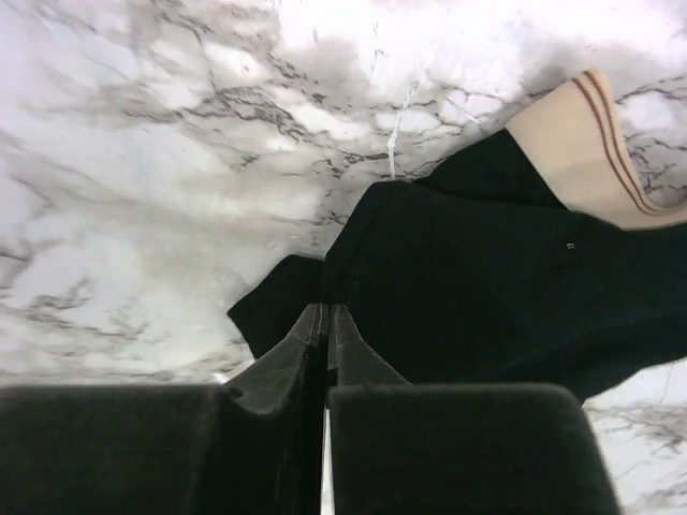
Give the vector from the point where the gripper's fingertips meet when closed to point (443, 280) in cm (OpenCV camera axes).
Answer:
(4.5, -1.1, 1.9)

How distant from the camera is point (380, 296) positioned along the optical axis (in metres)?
0.17

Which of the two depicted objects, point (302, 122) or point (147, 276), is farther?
point (147, 276)

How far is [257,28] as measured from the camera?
0.482 feet

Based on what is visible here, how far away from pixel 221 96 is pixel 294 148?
0.107 ft

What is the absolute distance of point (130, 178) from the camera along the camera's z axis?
0.17m

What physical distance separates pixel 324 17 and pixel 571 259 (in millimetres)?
127

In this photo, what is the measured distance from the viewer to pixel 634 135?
168 mm

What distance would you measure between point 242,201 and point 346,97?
5.8 cm

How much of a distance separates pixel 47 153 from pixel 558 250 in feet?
0.66

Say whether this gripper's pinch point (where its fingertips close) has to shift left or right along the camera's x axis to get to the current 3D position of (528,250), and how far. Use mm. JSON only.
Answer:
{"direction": "right", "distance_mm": 76}

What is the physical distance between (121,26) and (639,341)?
235 millimetres

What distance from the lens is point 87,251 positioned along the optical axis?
0.18m

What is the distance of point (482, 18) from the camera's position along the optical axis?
0.15 metres

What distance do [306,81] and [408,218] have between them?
0.06m

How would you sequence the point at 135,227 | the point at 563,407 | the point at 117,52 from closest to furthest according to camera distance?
the point at 563,407, the point at 117,52, the point at 135,227

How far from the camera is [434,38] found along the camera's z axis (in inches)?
5.93

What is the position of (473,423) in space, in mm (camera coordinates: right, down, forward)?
(10, 12, 32)

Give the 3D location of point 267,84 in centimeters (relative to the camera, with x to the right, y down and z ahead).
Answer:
(-2.9, -6.5, 15.5)

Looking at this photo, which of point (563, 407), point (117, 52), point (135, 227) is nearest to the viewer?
point (563, 407)

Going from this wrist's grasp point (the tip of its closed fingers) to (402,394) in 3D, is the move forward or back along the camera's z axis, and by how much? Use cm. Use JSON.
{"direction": "back", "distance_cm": 11.5}

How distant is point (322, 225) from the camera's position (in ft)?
0.59

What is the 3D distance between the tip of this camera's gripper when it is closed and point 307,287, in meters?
0.04

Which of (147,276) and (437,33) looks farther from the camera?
(147,276)

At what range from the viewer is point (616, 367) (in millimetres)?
179

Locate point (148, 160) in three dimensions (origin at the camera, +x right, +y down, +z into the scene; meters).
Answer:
(-0.078, -0.039, 0.164)
